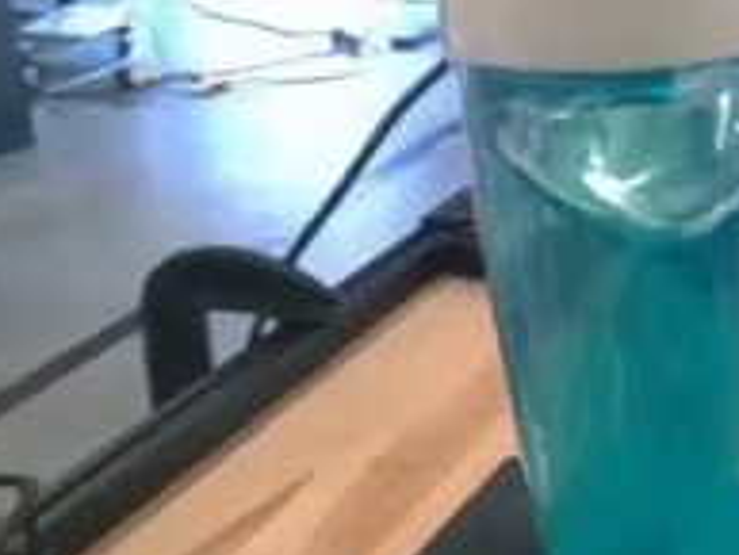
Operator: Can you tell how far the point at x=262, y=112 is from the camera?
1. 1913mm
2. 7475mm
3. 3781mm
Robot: 3. 3781mm
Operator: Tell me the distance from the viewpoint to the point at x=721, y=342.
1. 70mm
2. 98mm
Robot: 1. 70mm
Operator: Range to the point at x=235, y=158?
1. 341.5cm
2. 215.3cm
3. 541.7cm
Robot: 1. 341.5cm
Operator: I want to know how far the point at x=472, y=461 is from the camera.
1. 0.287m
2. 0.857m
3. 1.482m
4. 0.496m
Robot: 4. 0.496m
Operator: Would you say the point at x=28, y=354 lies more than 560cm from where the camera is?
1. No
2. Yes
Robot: 1. No
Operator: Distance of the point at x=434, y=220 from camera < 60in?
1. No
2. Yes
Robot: 2. Yes
